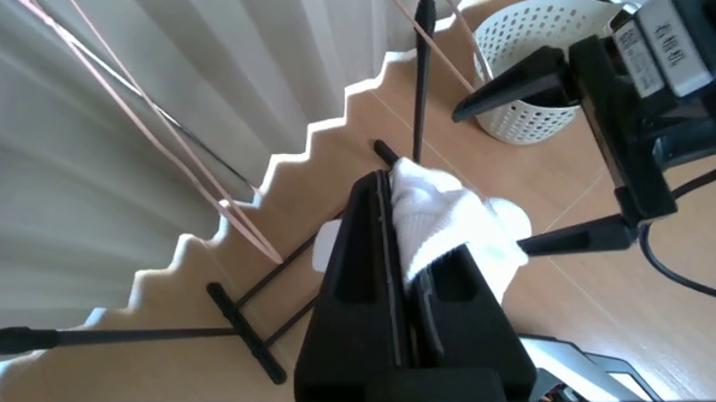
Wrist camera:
From the camera, how far is the point at (x=353, y=164)? The point at (x=353, y=164) sits about 1401 mm away.
Determine whether the point at (x=12, y=137) is positioned at a distance of less than 1100 mm from the camera. yep
Is the point at (x=51, y=33) located more distant from the camera compared to the point at (x=533, y=155)? nope
2000 mm — is the point at (x=24, y=285) closer than that to the camera? yep
Please report the distance between the lens and the point at (x=34, y=218). That's 828 mm.
Can you tell how far the point at (x=633, y=341) is from the camera? Looks like 1138 mm.
